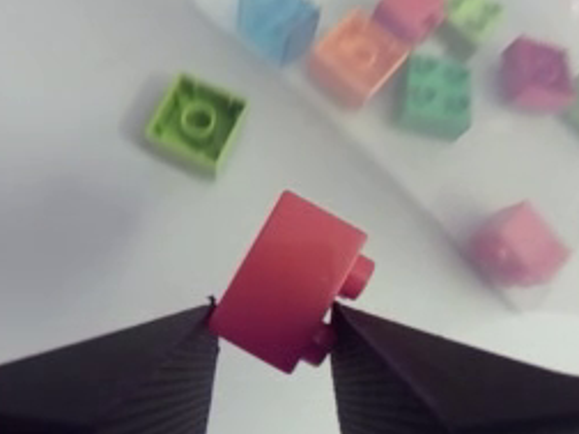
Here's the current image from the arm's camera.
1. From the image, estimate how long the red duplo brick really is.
3.2 cm
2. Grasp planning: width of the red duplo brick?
2.0 cm
